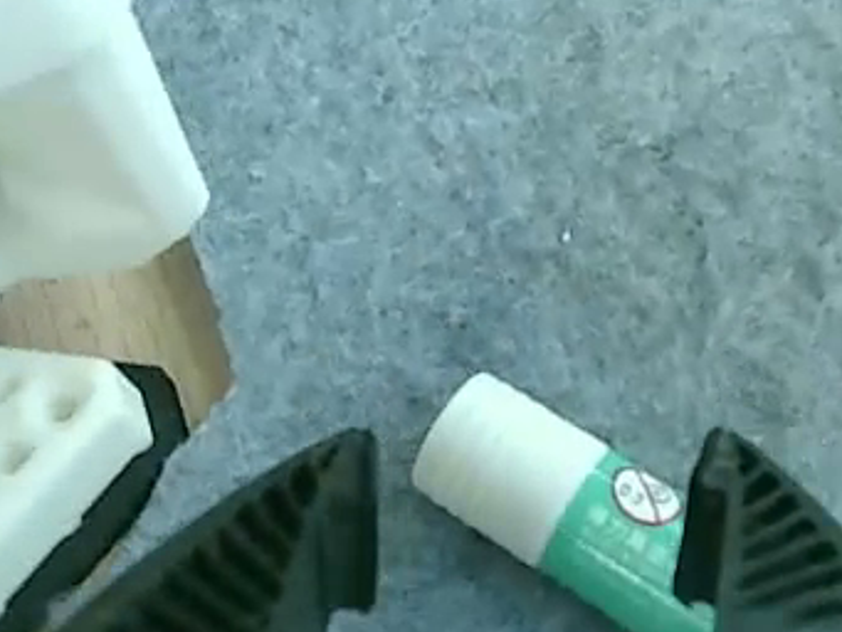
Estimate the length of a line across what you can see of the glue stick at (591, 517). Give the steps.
True size ≈ 1.8 cm
Edges: (553, 576), (628, 460)
Apparent size = √((628 − 553)² + (576 − 460)²) = 138 px
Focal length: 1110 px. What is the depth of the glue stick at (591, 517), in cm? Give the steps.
Depth = focal length × true size / apparent size = 1110 × 1.8 / 138 = 14.5 cm
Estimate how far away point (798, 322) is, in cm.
17.5
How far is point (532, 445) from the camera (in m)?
0.150
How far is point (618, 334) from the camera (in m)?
0.176
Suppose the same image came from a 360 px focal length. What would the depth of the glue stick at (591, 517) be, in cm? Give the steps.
Depth = focal length × true size / apparent size = 360 × 1.8 / 138 = 4.7 cm
